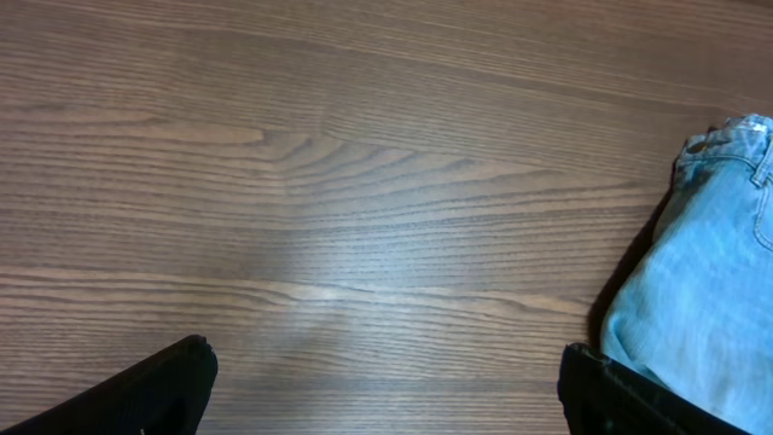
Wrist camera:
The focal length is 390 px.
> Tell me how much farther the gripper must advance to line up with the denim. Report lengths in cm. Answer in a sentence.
Along the gripper's pointing direction, the denim lies ahead of the fingertips by 19.9 cm.
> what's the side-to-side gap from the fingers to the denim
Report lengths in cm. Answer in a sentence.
The lateral shift required before the jaws line up with the denim is 26.7 cm right.
